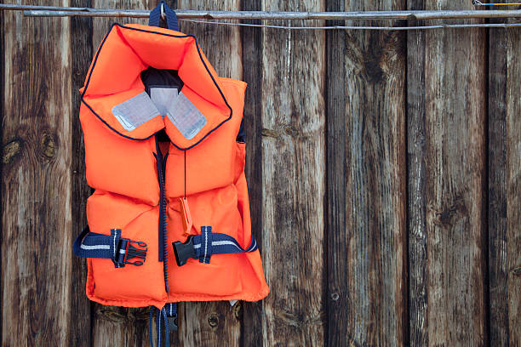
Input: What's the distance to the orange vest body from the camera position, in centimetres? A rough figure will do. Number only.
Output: 82
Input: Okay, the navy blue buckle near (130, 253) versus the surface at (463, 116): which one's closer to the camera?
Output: navy blue buckle near (130, 253)
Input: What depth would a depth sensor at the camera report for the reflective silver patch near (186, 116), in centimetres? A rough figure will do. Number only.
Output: 83
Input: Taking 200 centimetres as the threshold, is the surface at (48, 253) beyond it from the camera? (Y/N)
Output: N
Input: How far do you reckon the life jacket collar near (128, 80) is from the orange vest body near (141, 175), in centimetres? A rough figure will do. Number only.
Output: 19
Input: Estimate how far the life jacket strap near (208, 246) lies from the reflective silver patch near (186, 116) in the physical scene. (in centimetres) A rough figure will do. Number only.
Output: 26
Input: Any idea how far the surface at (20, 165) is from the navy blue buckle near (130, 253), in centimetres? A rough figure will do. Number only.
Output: 34
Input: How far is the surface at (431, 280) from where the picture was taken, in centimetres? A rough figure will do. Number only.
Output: 95
